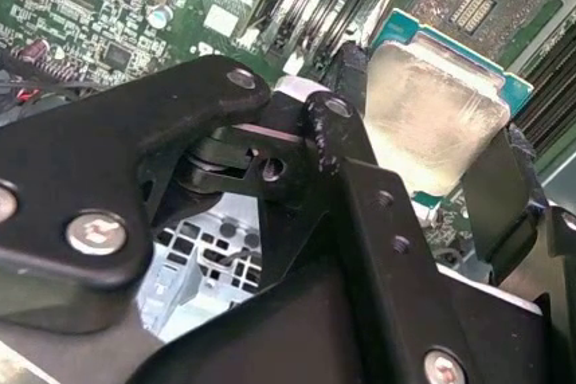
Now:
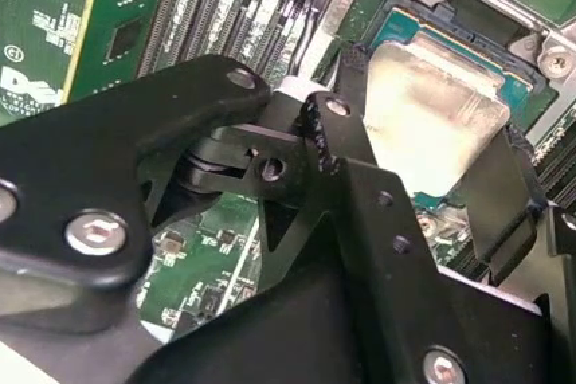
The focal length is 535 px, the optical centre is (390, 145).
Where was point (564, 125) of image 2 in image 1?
[565, 27]
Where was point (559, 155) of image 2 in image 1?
[560, 47]
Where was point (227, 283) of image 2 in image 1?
hidden
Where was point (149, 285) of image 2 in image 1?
hidden
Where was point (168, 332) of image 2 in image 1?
hidden
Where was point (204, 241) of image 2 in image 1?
hidden
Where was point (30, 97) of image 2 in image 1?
out of view
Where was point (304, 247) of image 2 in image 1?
on the gripper
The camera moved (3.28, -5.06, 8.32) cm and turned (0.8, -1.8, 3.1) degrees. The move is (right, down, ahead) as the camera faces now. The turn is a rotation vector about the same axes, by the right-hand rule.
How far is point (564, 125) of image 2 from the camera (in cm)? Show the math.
Match in image 1: (565, 27)
Lens distortion: small
Corrected for the turn = (565, 27) rotated by (-0.8, 1.8, -3.1) degrees = (577, 24)
Shift in y = 24 − 125 = -101 px
Pixels from centre = 24 − 145 = -121 px
Depth = (focal length × move down − pixels from centre × move ahead) / shift = (535 × (-5.06) − (-121) × 8.32) / (-101) = (-2707.1 − (-1006.72)) / (-101) = -1700.38 / (-101) = 16.8 cm
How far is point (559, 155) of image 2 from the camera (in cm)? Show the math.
Match in image 1: (560, 47)
Lens distortion: small
Corrected for the turn = (560, 47) rotated by (-0.8, 1.8, -3.1) degrees = (573, 44)
Shift in y = 44 − 155 = -111 px
Pixels from centre = 44 − 145 = -101 px
Depth = (focal length × move down − pixels from centre × move ahead) / shift = (535 × (-5.06) − (-101) × 8.32) / (-111) = (-2707.1 − (-840.32)) / (-111) = -1866.78 / (-111) = 16.8 cm
